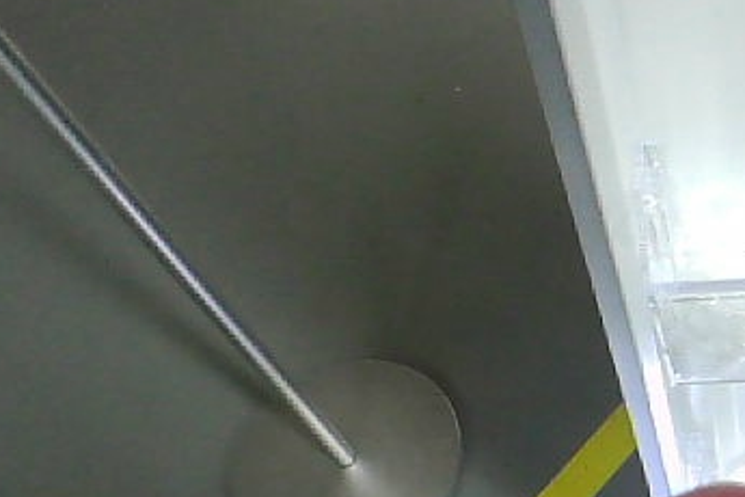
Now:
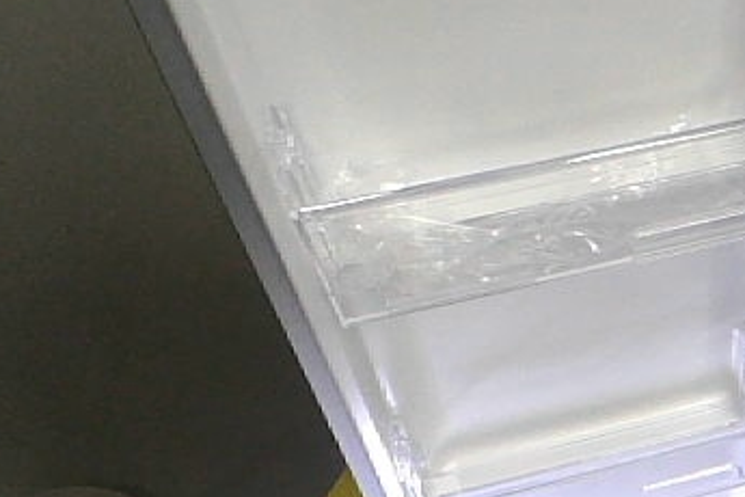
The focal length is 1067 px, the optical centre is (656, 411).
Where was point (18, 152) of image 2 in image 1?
[383, 8]
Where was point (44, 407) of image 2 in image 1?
[371, 273]
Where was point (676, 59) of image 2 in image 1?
out of view
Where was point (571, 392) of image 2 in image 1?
out of view
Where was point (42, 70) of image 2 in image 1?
out of view
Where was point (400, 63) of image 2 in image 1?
out of view
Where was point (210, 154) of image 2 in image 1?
[571, 181]
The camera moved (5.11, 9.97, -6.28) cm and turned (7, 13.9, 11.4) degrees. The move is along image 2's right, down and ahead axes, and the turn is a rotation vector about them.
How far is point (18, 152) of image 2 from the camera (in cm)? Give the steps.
Same point in image 1: (383, 8)
Lens distortion: small
Corrected for the turn = (383, 8) rotated by (-7, -13.9, -11.4) degrees = (30, 209)
Parallax in y = 209 - 152 = 57 px
Pixels from centre = 209 - 411 = -202 px
Depth = (focal length * move down - pixels from centre * move ahead) / parallax = (1067 * 9.97 - (-202) * (-6.28)) / 57 = (10637.99 - 1268.56) / 57 = 9369.43 / 57 = 164.4 cm
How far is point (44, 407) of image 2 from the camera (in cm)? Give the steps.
Same point in image 1: (371, 273)
Lens distortion: small
Corrected for the turn = (371, 273) rotated by (-7, -13.9, -11.4) degrees = (61, 489)
Parallax in y = 489 - 407 = 82 px
Pixels from centre = 489 - 411 = 78 px
Depth = (focal length * move down - pixels from centre * move ahead) / parallax = (1067 * 9.97 - 78 * (-6.28)) / 82 = (10637.99 - (-489.84)) / 82 = 11127.83 / 82 = 135.7 cm
